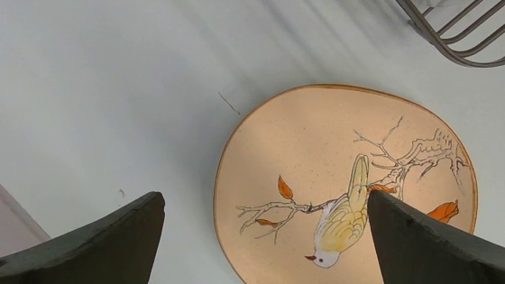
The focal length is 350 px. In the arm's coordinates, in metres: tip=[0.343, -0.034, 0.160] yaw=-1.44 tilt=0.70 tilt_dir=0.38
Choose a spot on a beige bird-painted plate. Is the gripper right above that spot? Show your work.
Beige bird-painted plate: at (303, 162)
Going straight down, the gripper lands at: (300, 141)
Gap right in the image ≈ 0.003 m
Gap up in the image ≈ -0.018 m
Image right, in the arm's axes = (cos(yaw), sin(yaw)) = (cos(-1.44), sin(-1.44)) = (0.130, -0.991)
Image up, in the arm's axes = (-sin(yaw), cos(yaw)) = (0.991, 0.130)
Move = gap right × image right + gap up × image up = 0.003 × (0.130, -0.991) + (-0.018) × (0.991, 0.130) = (-0.017, -0.005) m
Target = tip + move = (0.343, -0.034) + (-0.017, -0.005) = (0.326, -0.039) m
Length of the move = √((-0.017)² + (-0.005)²) = 0.018 m
Lined up (within 0.02 m)? 0.018 < 0.02, so yes
